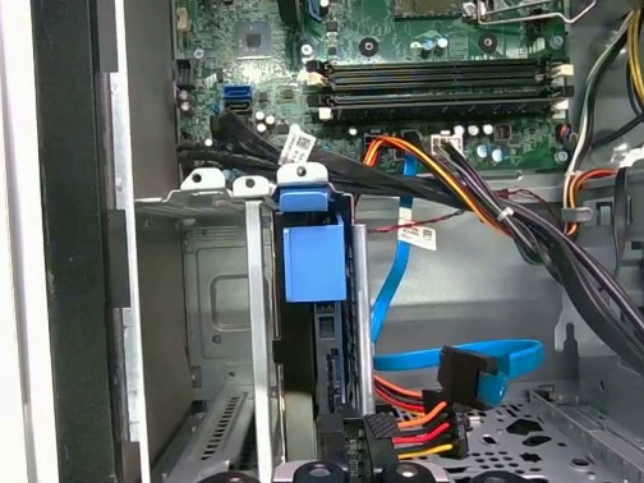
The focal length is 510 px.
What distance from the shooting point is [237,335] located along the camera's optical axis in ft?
1.079

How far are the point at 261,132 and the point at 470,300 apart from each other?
0.573ft

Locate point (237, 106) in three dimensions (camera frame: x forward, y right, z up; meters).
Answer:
(0.310, -0.052, 0.082)

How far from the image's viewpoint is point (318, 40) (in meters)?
0.315

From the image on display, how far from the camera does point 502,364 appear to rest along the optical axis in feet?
0.584

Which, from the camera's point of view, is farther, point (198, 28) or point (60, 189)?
point (198, 28)

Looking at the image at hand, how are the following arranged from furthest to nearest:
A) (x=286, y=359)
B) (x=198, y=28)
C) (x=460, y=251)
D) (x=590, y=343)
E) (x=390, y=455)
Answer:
(x=460, y=251)
(x=198, y=28)
(x=590, y=343)
(x=286, y=359)
(x=390, y=455)

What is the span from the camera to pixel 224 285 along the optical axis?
32.9cm

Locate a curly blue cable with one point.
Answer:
(478, 359)

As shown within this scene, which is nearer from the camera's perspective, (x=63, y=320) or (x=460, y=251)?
(x=63, y=320)

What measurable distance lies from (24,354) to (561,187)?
14.47 inches

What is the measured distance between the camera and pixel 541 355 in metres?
0.180

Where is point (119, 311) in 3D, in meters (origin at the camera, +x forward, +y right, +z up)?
(0.164, -0.066, -0.023)

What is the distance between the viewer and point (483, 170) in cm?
31.8

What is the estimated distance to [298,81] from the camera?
314mm

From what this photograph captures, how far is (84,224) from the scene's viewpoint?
158mm

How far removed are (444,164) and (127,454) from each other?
8.11 inches

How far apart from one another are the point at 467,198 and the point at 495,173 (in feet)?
0.230
